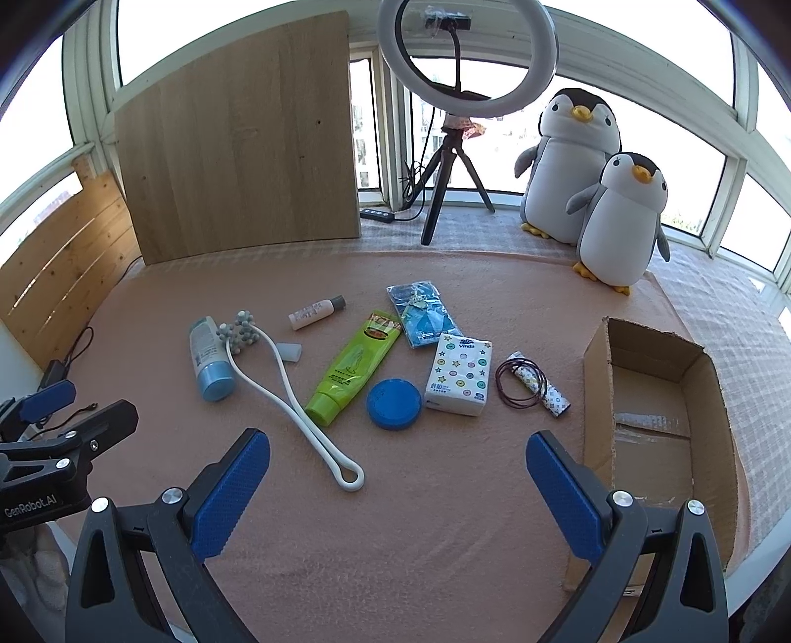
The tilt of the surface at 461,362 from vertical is 88 degrees.
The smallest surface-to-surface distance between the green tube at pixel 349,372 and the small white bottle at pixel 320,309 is 0.04 metres.
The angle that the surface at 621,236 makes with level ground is 81 degrees.
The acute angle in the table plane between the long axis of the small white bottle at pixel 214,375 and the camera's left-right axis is 53 degrees.
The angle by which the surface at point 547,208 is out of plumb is 0 degrees.
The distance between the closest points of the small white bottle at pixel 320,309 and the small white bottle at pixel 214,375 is 0.08 metres.
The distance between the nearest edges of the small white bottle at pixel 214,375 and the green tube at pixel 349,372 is 0.10 metres.
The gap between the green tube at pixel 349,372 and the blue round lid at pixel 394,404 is 0.01 metres.
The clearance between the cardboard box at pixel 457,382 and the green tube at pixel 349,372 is 0.05 metres.
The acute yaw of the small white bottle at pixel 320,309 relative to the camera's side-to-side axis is 33 degrees.
